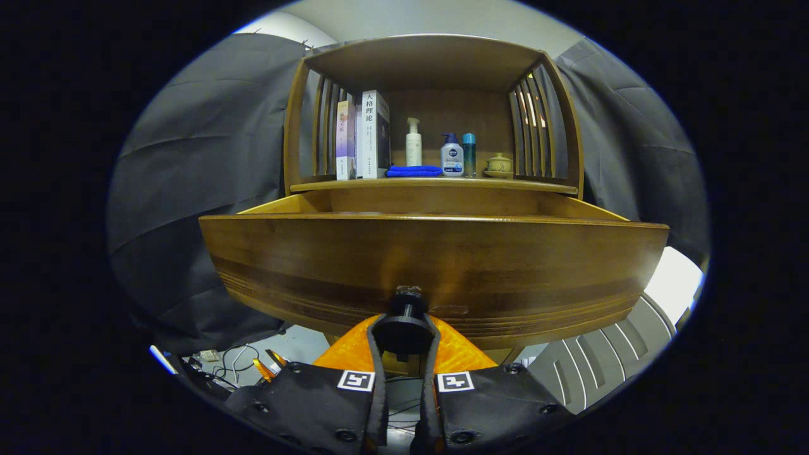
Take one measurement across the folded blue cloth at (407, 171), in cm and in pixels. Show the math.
Actual size ≈ 13.0 cm
Edges: (387, 171), (442, 171)
Size in the image = 442 - 387 = 55 px
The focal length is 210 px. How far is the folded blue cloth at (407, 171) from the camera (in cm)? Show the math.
Distance from the camera = focal length · actual size / size in the image = 210 · 13.0 / 55 = 49.6 cm
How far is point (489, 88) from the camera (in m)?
0.465
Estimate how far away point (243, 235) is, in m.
0.150
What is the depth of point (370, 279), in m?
0.146
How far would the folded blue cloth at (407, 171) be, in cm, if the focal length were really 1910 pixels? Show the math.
Distance from the camera = focal length · actual size / size in the image = 1910 · 13.0 / 55 = 451.5 cm
